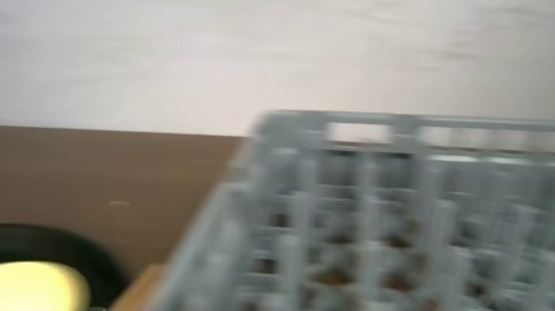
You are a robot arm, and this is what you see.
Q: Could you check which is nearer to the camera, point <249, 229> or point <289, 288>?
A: Point <289, 288>
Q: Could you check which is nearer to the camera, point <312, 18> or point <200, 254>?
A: Point <200, 254>
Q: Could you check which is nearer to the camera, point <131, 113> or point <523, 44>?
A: Point <523, 44>
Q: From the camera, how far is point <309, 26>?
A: 565 millimeters
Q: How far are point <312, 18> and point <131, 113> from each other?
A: 316 millimeters
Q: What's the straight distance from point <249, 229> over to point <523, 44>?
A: 436 millimeters
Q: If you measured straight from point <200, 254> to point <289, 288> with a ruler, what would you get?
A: 67 millimeters
